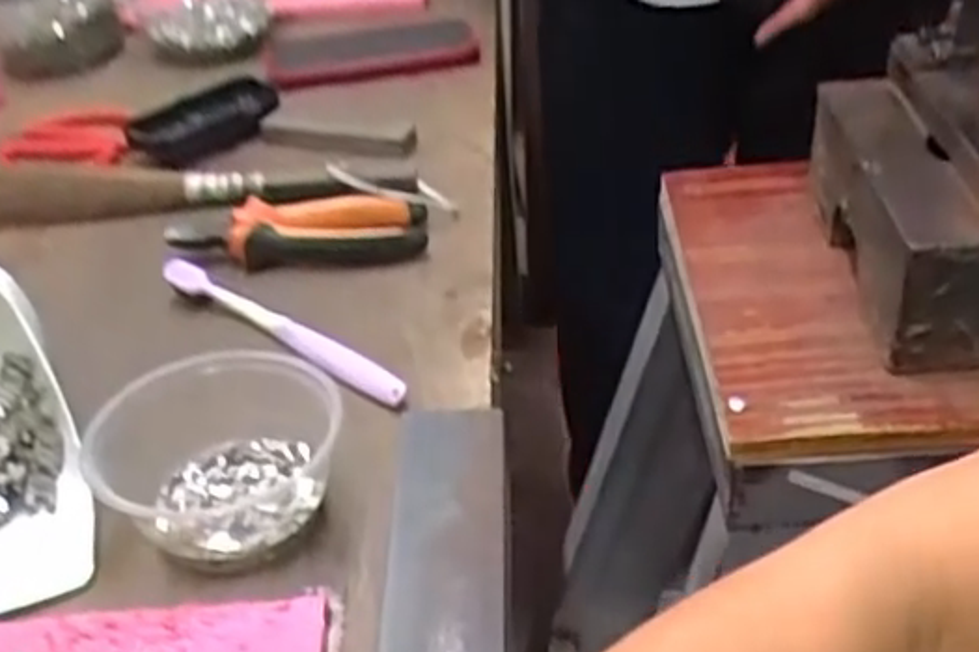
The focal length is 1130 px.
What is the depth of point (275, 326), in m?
0.596
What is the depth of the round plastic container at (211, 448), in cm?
49.6
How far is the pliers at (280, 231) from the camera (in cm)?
67.3
